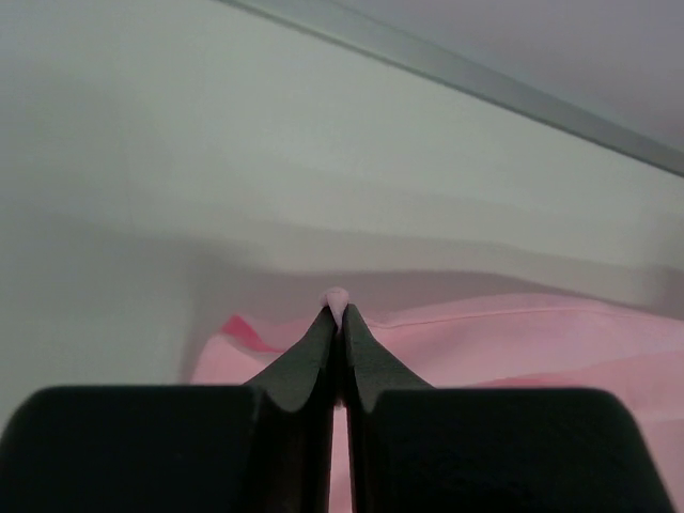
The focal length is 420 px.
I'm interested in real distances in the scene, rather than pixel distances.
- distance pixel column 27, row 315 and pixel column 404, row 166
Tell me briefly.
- approx 0.217 metres
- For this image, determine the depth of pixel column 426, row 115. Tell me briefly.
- Maybe 0.280 metres.
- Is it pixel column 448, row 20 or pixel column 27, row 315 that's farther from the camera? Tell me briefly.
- My answer is pixel column 448, row 20.
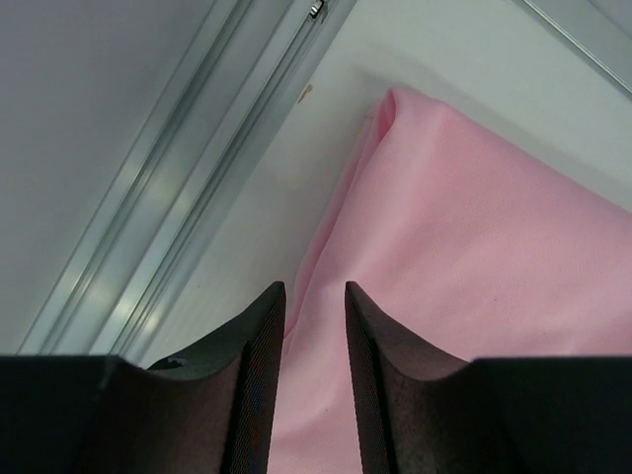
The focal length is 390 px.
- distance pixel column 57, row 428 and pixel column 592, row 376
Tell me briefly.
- approx 0.044 metres
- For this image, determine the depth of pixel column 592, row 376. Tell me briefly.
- Maybe 0.032 metres.
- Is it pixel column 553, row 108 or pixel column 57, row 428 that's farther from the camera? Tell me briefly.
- My answer is pixel column 553, row 108.
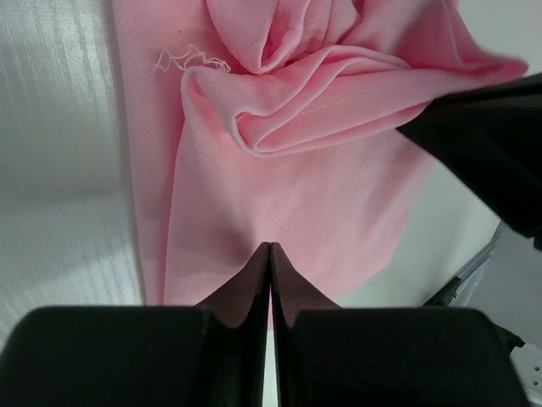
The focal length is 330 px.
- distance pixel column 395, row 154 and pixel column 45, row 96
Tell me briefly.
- approx 0.185 metres
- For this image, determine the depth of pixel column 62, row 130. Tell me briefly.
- Maybe 0.108 metres.
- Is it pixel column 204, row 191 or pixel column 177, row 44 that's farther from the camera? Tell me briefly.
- My answer is pixel column 204, row 191.
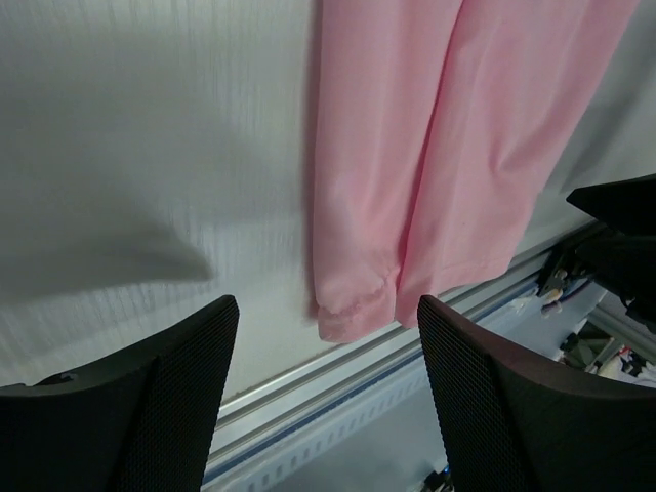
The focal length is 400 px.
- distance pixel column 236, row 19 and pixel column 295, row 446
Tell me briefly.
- approx 0.265 metres
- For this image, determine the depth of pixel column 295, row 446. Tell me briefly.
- Maybe 0.282 metres.
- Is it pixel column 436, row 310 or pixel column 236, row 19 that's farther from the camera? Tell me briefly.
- My answer is pixel column 436, row 310.
